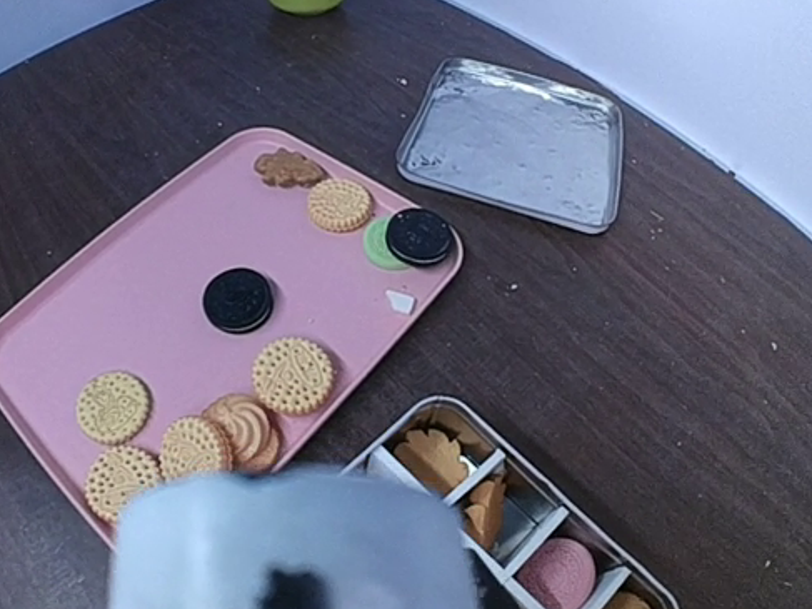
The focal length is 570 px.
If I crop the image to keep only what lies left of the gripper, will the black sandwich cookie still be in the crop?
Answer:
yes
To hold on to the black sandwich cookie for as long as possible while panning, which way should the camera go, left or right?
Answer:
left
